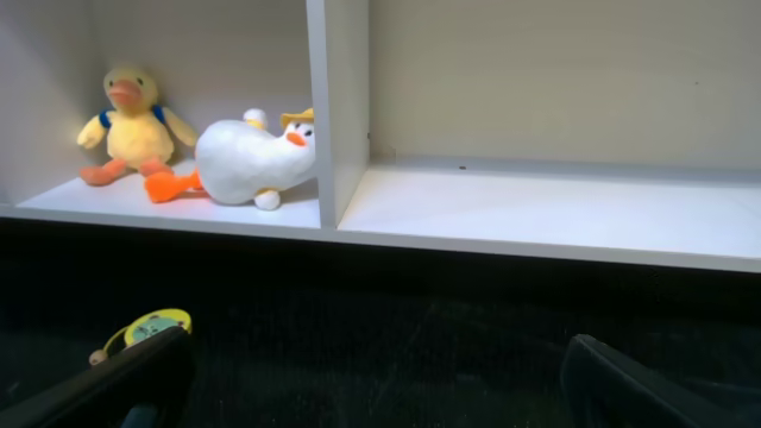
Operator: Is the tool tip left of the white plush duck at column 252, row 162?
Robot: no
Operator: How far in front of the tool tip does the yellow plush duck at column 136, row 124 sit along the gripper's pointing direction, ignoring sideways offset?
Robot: 13.3 in
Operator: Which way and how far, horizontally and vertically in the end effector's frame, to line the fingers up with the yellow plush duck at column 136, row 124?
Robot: left 10.5 in; down 1.4 in
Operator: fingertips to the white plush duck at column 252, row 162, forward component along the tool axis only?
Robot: 9.5 in
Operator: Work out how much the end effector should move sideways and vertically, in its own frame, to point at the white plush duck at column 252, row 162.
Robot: left 4.4 in; down 1.7 in
